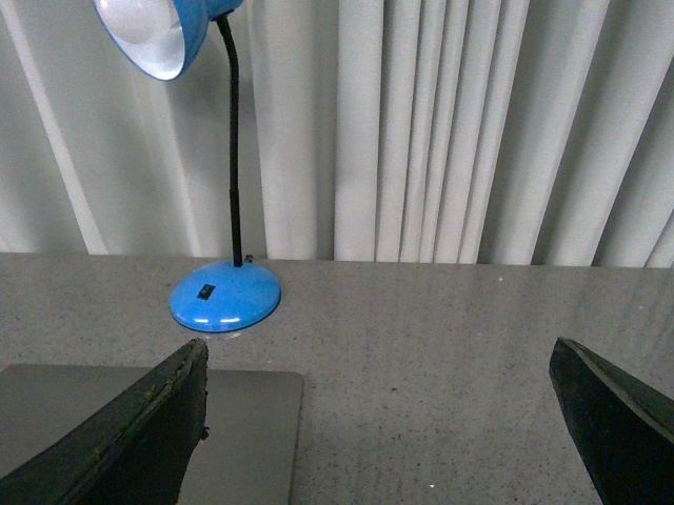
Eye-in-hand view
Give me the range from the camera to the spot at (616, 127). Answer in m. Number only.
0.514
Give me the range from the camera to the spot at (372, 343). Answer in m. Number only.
0.478
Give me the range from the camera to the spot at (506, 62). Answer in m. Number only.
0.471
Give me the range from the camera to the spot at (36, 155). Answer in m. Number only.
0.596
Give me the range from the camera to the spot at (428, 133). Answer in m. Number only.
0.520
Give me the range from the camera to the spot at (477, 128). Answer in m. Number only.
0.513
